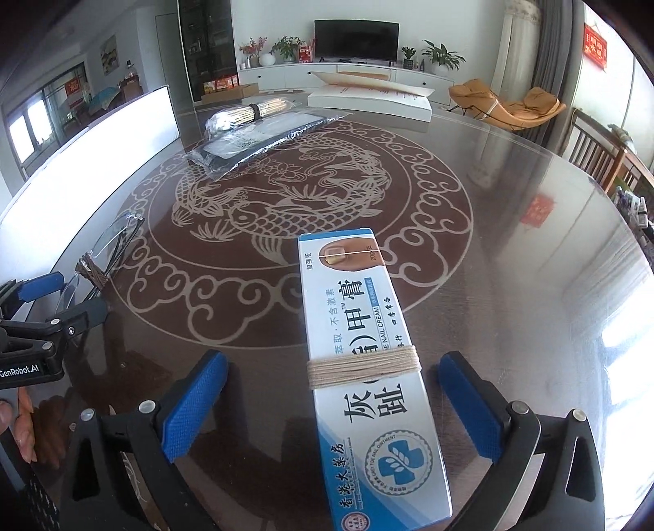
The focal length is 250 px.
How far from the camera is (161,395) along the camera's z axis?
99 mm

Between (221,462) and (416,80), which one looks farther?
(416,80)

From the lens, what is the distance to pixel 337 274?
11.4cm

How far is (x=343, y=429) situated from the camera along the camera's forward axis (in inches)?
2.84

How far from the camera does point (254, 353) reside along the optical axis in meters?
0.116

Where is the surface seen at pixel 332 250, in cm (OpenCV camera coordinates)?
(0.1, -1.5, 12.3)

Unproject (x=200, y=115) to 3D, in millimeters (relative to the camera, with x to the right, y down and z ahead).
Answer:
(-274, -348, 391)

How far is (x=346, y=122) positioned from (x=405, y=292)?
0.277 m

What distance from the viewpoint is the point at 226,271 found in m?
0.146

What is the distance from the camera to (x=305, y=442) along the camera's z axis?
0.092 meters

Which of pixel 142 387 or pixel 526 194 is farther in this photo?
pixel 526 194

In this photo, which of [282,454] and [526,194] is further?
[526,194]

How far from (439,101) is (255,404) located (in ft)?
9.487

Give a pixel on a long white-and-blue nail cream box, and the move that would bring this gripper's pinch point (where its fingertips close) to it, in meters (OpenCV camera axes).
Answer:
(373,422), offset (0.013, 0.010, -0.056)

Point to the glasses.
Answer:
(102, 253)

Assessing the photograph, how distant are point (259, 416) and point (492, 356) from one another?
12.2cm

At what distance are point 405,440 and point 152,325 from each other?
146 mm

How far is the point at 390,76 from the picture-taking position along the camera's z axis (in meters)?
1.863

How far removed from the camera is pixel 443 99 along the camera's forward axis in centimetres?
190.8
